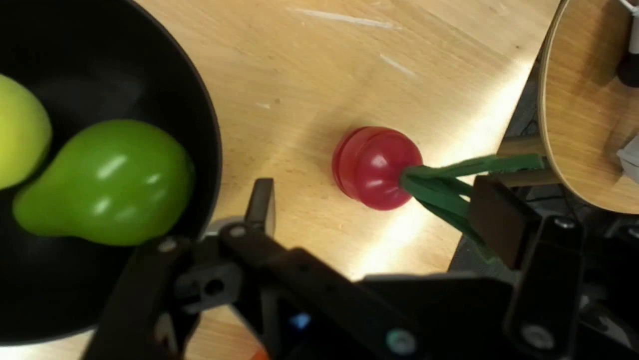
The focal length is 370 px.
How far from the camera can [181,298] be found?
88 millimetres

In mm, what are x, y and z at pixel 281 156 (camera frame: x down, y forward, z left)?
(-18, 255, 26)

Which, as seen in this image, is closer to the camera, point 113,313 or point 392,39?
point 113,313

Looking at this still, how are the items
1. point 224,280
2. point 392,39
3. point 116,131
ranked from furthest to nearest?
point 392,39 > point 116,131 > point 224,280

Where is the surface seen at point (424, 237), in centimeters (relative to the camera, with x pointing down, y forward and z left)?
(4.3, 28.2, -8.1)

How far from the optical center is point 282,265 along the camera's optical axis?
8.9 cm

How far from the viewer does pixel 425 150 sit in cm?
27.8

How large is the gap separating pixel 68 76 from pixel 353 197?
185 mm

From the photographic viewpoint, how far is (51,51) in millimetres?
195

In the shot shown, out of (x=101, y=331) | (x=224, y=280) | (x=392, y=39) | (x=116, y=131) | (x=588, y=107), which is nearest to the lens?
(x=101, y=331)

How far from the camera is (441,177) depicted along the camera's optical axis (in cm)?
19.9

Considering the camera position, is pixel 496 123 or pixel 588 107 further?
pixel 588 107

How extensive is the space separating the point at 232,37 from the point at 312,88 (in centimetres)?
6.2

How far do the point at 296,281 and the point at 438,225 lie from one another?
22.3cm

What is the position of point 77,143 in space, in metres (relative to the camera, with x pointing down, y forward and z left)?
(-0.018, 0.174, 0.114)

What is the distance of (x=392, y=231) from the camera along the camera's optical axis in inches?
10.91

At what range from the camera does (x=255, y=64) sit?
24.8 cm

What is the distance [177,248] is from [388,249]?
0.200m

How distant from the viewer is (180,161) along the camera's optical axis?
7.36 inches

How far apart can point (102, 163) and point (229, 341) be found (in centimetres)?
15.1

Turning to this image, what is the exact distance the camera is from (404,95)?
10.64 inches

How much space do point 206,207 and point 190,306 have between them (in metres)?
0.077

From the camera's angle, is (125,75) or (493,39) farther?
(493,39)
